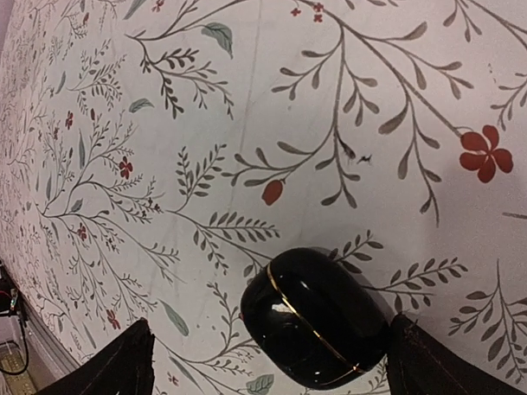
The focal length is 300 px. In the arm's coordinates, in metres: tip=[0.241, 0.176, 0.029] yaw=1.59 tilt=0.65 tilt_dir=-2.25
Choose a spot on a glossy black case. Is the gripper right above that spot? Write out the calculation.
Glossy black case: pixel (313, 321)
Spot straight below the gripper: (270, 336)
Error right in the image ≈ 0.015 m
Error up in the image ≈ 0.009 m
Image right, in the arm's axes = (cos(yaw), sin(yaw)) = (cos(1.59), sin(1.59)) = (-0.019, 1.000)
Image up, in the arm's axes = (-sin(yaw), cos(yaw)) = (-1.000, -0.019)
Move = error right × image right + error up × image up = 0.015 × (-0.019, 1.000) + 0.009 × (-1.000, -0.019) = (-0.009, 0.015) m
Goal = tip + move = (0.241, 0.176) + (-0.009, 0.015) = (0.232, 0.191) m
Distance to move = √((-0.009)² + 0.015²) = 0.017 m
Lined up (within 0.02 m)? 0.017 < 0.02, so yes
